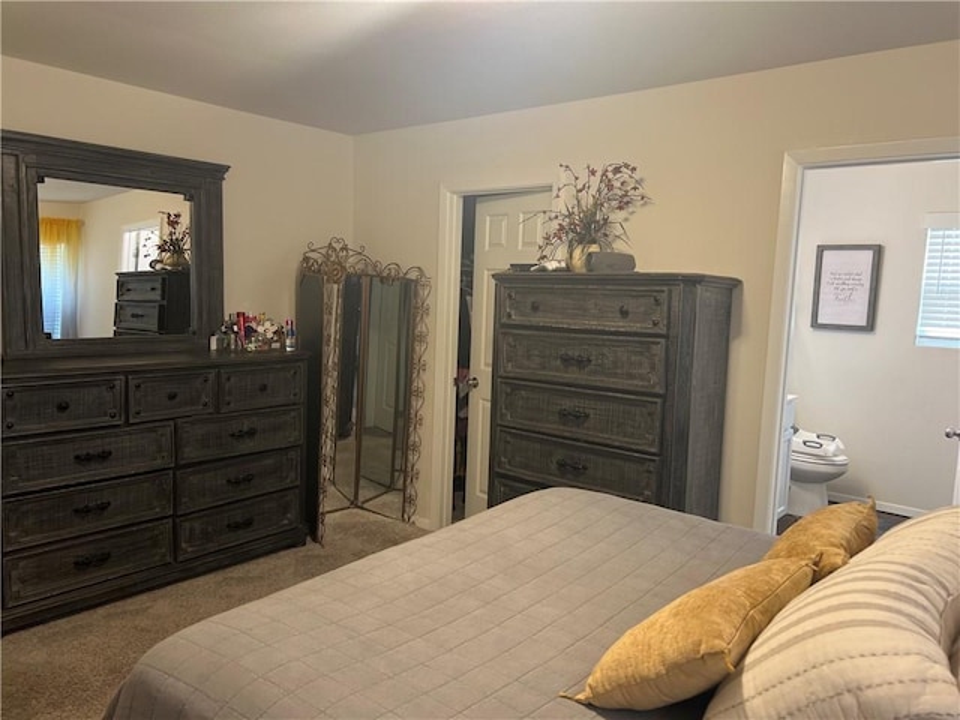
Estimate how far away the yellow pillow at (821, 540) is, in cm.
157.8
